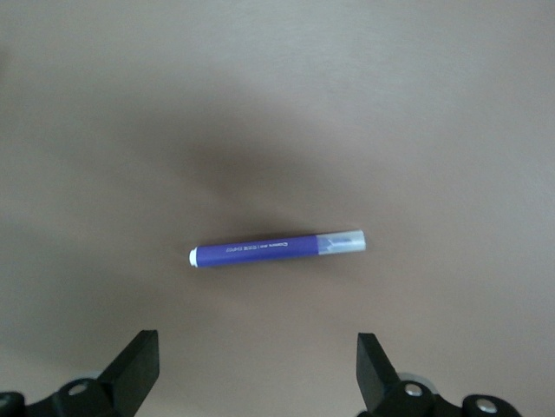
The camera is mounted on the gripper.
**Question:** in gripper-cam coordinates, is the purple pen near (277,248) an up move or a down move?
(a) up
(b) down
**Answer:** (a) up

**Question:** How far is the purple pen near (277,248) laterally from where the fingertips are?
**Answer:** Right by 0.008m

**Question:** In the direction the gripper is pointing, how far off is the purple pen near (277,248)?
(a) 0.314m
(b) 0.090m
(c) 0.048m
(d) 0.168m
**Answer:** (b) 0.090m

